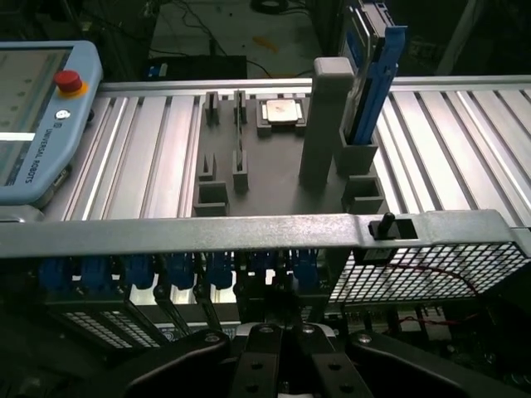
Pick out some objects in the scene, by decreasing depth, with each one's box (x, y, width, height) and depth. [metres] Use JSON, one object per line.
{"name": "square CPU chip", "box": [266, 100, 34, 24], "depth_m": 0.412}
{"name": "metal server chassis", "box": [45, 76, 486, 245], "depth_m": 0.412}

